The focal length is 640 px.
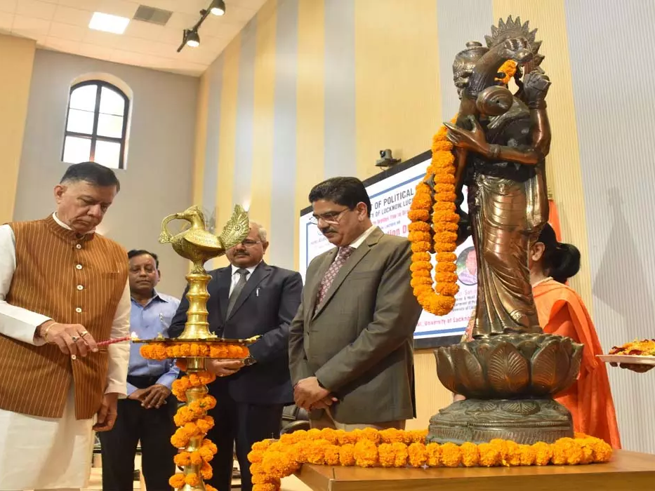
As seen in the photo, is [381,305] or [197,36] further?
[197,36]

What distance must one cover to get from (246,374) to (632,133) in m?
2.07

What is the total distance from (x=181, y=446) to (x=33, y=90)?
28.9 ft

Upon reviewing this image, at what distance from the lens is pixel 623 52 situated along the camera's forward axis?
3.11 m

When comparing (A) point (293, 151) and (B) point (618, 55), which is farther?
(A) point (293, 151)

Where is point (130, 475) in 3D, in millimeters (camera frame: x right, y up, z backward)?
(-888, -1035, -2813)

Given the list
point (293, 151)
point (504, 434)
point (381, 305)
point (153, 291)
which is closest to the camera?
point (504, 434)

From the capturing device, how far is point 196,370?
170 cm

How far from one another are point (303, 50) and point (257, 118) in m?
1.17

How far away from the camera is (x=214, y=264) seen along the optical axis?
804cm

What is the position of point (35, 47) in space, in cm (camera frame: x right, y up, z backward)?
(-428, 291, -908)

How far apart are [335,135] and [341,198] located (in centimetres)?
353

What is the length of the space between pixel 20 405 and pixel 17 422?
53 millimetres

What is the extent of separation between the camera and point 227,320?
2.95 meters

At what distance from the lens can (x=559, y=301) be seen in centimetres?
212

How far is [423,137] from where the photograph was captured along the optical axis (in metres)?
4.47

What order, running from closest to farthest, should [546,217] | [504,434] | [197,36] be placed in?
[504,434] → [546,217] → [197,36]

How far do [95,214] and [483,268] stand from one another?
1.31 metres

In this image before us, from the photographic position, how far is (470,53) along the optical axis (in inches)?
62.8

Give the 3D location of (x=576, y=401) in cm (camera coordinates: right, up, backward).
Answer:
(80, -50, -209)

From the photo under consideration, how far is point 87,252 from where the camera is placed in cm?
212

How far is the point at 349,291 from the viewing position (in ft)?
7.13

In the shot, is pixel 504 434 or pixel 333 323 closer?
pixel 504 434
